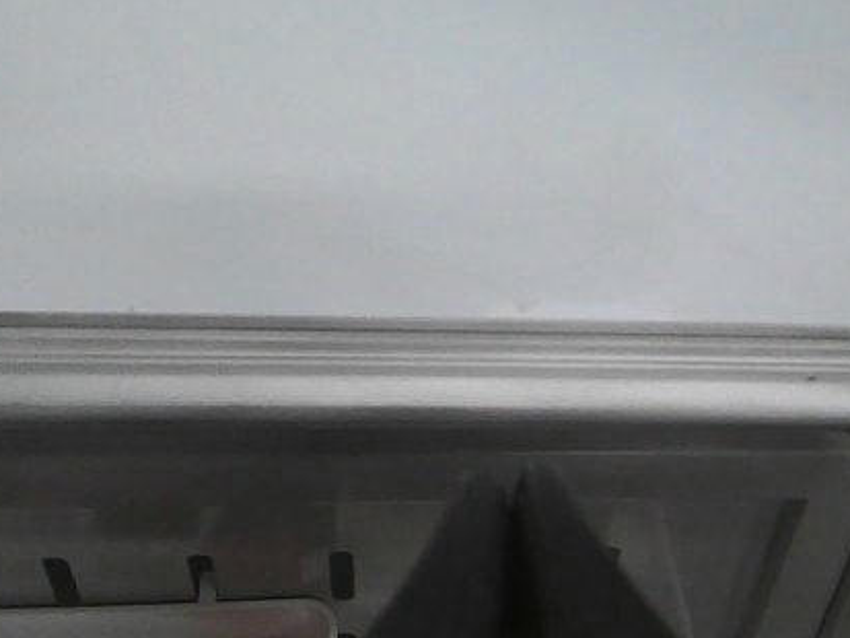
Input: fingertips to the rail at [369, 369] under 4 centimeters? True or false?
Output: false
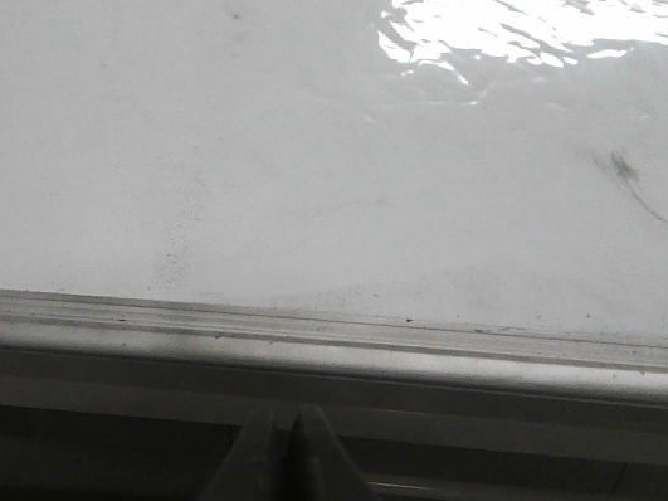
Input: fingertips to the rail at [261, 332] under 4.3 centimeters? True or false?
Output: false
